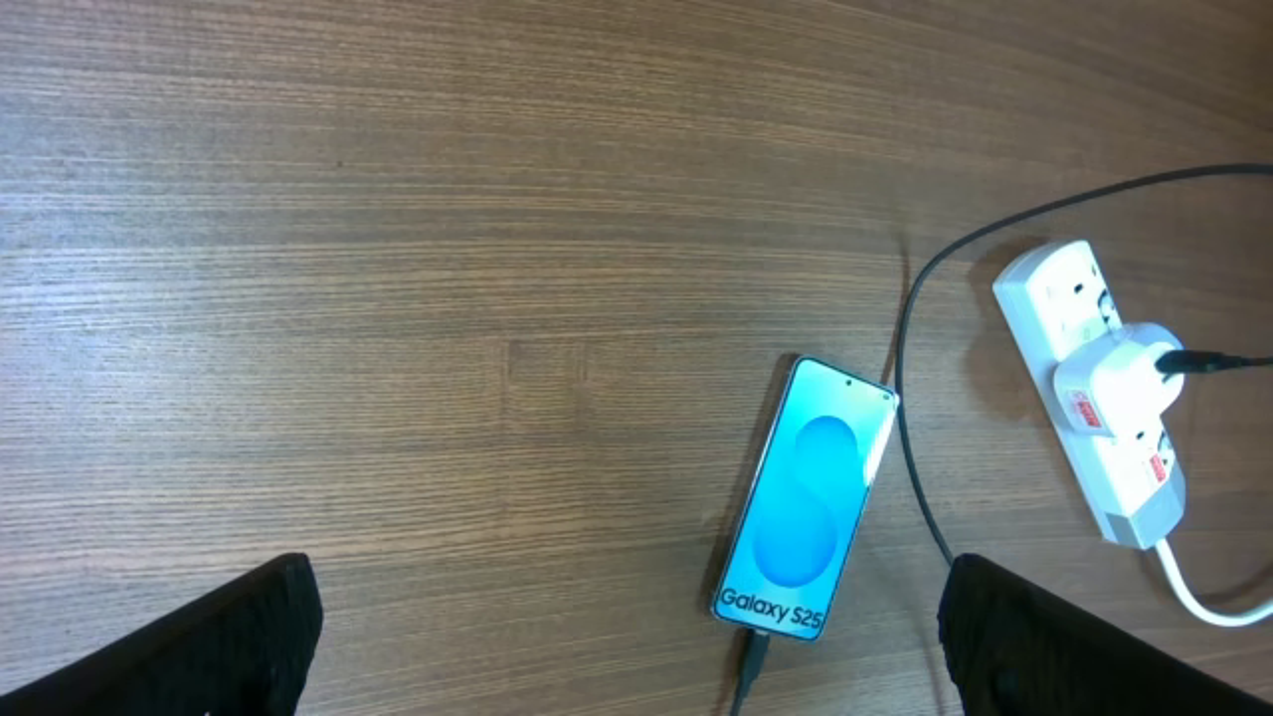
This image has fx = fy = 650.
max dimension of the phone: 14.6 cm
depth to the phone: 35.0 cm
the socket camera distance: 37.4 cm
